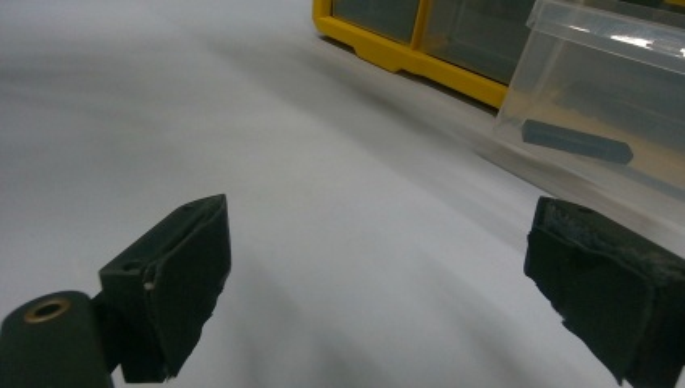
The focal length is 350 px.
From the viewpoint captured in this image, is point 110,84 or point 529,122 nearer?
point 529,122

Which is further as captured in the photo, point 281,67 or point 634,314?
point 281,67

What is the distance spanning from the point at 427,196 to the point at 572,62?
10.4 centimetres

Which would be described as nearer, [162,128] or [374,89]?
[162,128]

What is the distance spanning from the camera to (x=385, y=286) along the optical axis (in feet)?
0.523

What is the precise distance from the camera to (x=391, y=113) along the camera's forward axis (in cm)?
28.7

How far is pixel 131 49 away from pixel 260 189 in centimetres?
25.4

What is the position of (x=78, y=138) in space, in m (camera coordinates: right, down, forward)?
(-0.170, -0.036, 0.224)

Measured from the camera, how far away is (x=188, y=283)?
7.4 centimetres

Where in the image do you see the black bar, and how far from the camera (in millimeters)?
(574,141), 201 millimeters

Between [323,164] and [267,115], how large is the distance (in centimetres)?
7.3

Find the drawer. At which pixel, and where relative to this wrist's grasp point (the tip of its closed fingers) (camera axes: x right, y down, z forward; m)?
(606, 97), offset (0.131, -0.057, 0.071)

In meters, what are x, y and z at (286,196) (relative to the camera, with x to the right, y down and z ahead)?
(-0.031, 0.002, 0.200)

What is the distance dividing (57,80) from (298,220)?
0.251 meters

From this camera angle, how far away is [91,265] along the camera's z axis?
15.4cm

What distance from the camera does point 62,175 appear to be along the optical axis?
0.644 feet

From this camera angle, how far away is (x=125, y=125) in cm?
24.0

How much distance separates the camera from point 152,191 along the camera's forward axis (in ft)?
0.633

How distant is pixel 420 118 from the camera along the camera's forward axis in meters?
0.285
